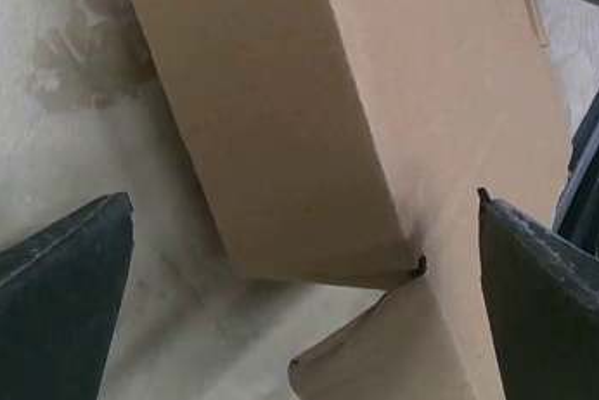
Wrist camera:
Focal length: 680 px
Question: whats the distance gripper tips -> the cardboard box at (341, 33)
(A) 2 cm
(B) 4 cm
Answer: B

